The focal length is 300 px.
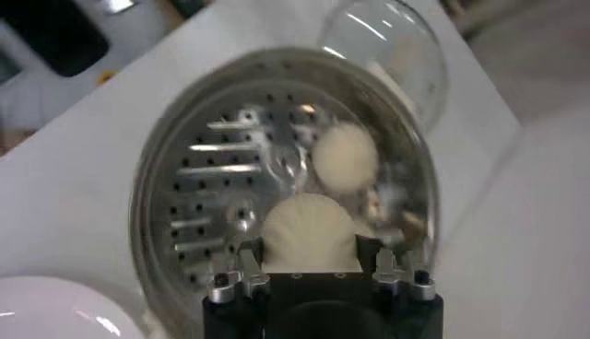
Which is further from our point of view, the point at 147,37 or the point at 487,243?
the point at 147,37

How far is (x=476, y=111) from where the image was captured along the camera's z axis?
656mm

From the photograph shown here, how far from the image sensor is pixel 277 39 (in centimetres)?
51.4

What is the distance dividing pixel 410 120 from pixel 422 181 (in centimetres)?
6.9

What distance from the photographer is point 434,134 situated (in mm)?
611

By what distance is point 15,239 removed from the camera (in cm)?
37.0

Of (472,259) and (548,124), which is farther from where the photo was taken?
(548,124)

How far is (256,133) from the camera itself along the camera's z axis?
0.333 meters

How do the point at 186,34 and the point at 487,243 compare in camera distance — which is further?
the point at 487,243

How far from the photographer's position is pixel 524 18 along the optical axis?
1131 millimetres

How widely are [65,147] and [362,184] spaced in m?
0.383

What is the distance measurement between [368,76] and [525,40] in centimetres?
105.2

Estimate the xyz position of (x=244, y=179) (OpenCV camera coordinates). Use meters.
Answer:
(-0.056, 0.004, 0.325)

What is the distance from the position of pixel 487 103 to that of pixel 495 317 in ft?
1.446

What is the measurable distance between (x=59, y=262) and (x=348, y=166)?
382 mm

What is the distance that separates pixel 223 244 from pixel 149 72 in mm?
288

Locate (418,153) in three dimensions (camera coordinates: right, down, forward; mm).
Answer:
(131, -24, 328)

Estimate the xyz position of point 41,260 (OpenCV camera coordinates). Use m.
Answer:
(-0.321, 0.107, 0.378)

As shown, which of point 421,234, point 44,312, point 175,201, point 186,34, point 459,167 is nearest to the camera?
point 175,201

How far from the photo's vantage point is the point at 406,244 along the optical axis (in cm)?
34.1

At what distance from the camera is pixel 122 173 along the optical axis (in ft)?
1.363

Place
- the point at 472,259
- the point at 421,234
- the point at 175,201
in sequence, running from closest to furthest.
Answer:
the point at 175,201
the point at 421,234
the point at 472,259

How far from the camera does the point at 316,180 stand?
354 mm
